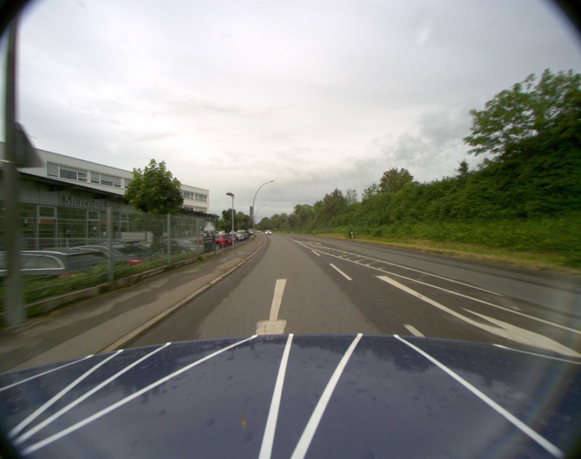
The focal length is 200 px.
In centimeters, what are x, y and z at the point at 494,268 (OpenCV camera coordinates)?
(802, 146, 805)

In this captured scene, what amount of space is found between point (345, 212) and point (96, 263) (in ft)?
119

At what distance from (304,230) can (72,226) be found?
207 ft

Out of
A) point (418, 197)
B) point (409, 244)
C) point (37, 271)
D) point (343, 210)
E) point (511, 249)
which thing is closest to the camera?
point (37, 271)

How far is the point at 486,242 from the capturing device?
1047cm

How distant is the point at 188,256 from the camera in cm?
993

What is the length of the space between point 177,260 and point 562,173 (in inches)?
685

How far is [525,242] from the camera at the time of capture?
8798 mm

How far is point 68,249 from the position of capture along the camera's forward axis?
168 inches

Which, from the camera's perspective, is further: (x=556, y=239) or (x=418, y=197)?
(x=418, y=197)

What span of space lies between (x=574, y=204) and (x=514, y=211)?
227 cm

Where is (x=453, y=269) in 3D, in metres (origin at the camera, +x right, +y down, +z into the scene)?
(6.44, 1.48, 8.10)

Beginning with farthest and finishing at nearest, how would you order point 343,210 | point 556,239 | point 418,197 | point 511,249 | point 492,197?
point 343,210
point 418,197
point 492,197
point 511,249
point 556,239

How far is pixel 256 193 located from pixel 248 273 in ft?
90.1

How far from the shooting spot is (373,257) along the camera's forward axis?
11816 millimetres

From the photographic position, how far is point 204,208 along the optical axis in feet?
153

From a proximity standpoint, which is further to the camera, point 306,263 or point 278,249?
point 278,249

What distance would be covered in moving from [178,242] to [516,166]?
16799 millimetres

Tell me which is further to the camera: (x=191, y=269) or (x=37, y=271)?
(x=191, y=269)

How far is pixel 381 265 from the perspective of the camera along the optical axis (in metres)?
9.10

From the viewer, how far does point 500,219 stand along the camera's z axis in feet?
37.3

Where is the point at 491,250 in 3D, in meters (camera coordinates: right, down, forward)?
(10.08, 0.93, 10.29)

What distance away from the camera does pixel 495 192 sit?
11.7 m
